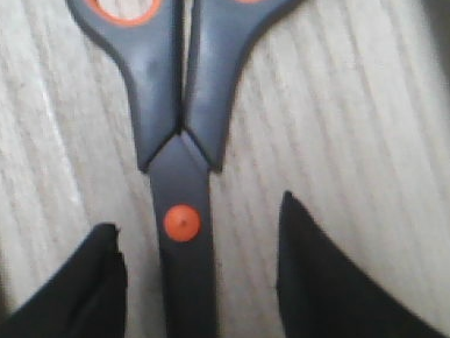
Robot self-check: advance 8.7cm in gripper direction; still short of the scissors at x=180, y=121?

no

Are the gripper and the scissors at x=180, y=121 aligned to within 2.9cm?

yes

